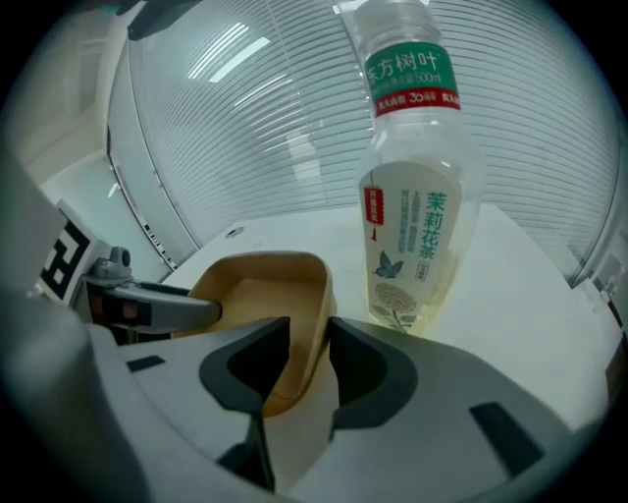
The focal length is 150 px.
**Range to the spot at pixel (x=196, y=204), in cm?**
59.9cm

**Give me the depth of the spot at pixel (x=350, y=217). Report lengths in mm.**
313mm

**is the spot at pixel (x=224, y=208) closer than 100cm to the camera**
yes

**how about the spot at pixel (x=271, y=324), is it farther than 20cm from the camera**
no

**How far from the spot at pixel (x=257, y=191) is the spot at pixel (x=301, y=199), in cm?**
16.0cm

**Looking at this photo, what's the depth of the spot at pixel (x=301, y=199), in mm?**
426mm

